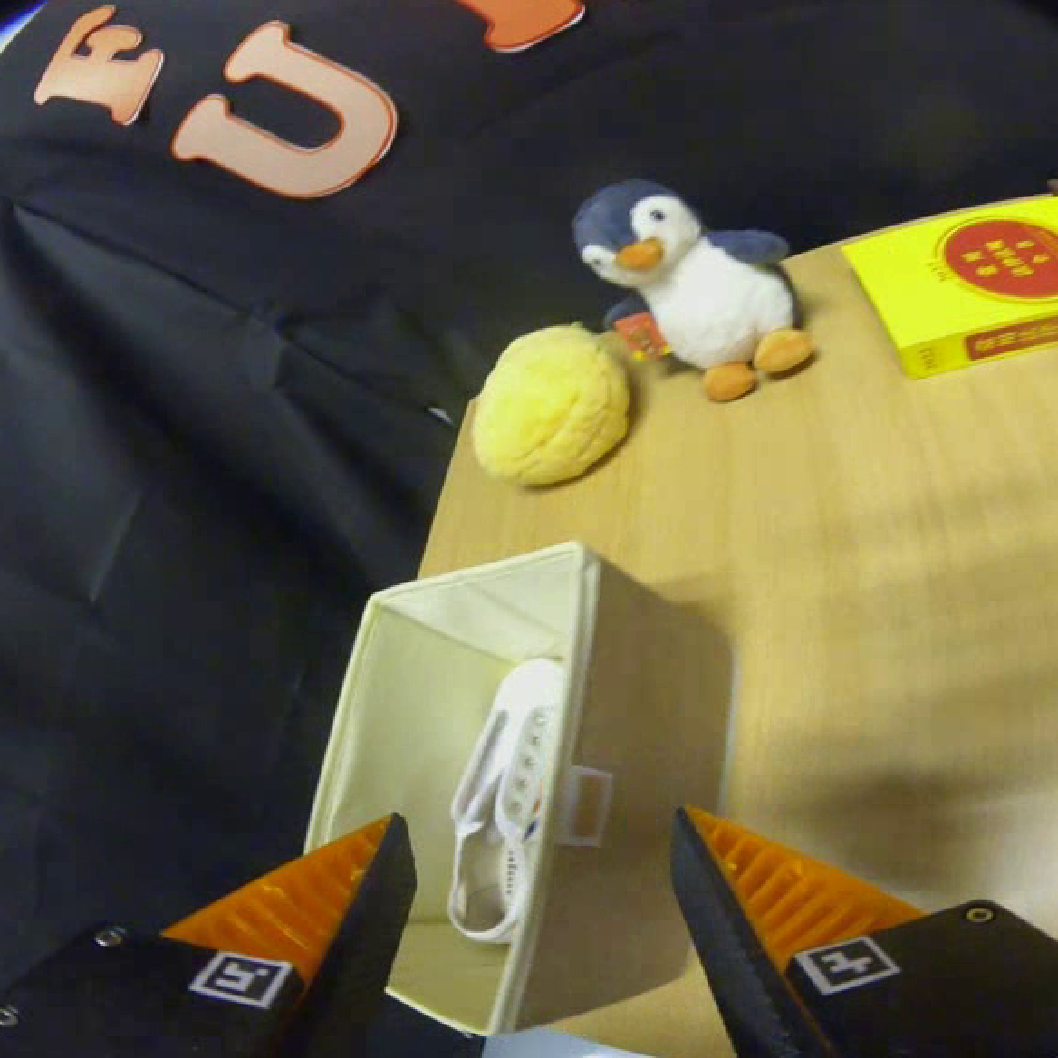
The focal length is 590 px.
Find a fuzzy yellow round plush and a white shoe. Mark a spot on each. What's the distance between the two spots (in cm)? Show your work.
Fuzzy yellow round plush: pixel (555, 397), depth ≈ 48.5 cm
White shoe: pixel (499, 796), depth ≈ 38.7 cm
Offset in the image plane ≈ 35.3 cm
Depth offset = 48.5 - 38.7 = 9.8 cm
Total distance = √(offset in the image plane² + depth offset²) = √(35.3² + 9.8²) = 36.6 cm
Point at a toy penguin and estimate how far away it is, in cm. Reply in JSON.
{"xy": [707, 279], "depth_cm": 39.8}
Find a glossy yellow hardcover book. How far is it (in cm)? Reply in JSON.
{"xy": [966, 292], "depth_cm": 30.1}
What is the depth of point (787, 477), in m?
0.406
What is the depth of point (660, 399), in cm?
54.2
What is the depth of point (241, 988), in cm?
6.0
